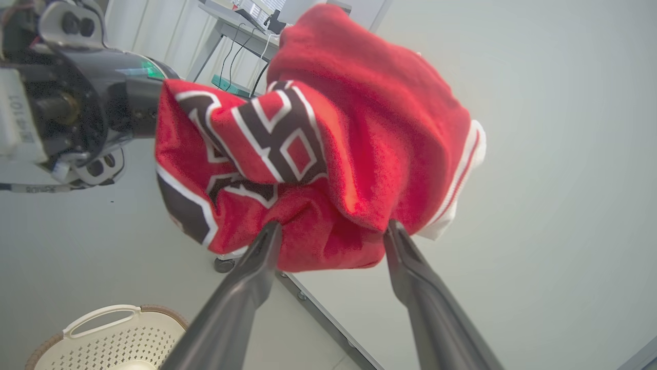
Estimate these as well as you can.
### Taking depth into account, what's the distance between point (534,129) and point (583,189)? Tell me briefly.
A string stretched from point (534,129) to point (583,189) would measure 16.2 cm.

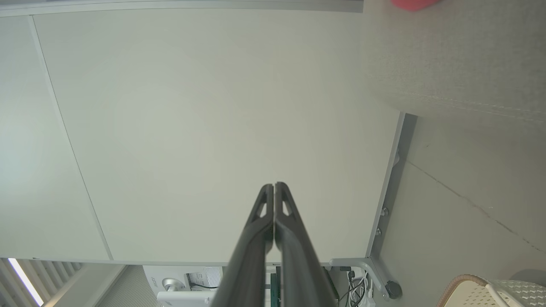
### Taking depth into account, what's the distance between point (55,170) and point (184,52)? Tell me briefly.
A string stretched from point (55,170) to point (184,52) would measure 64.8 cm.

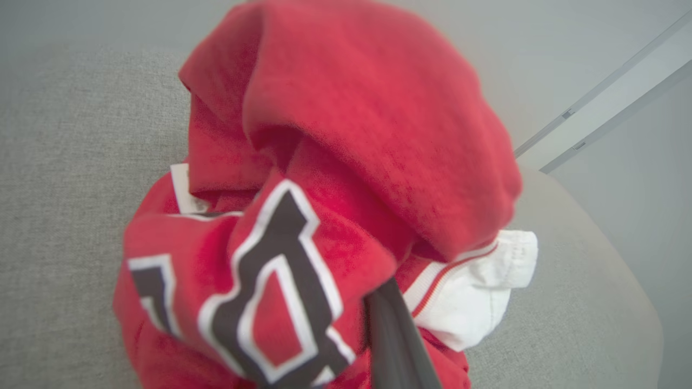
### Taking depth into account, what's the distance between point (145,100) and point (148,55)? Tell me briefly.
A string stretched from point (145,100) to point (148,55) would measure 6.1 cm.

